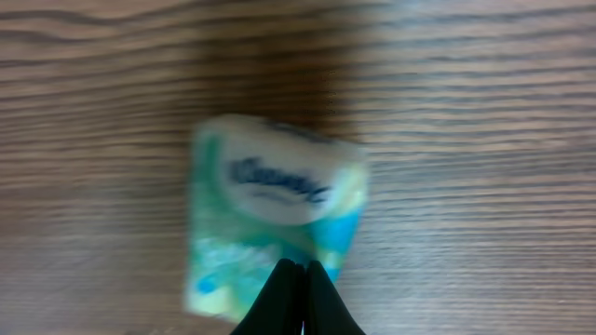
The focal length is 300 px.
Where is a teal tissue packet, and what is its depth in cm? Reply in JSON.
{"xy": [280, 177], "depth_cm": 9.1}
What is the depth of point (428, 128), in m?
0.10
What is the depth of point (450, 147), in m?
0.11
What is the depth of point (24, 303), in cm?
16.5
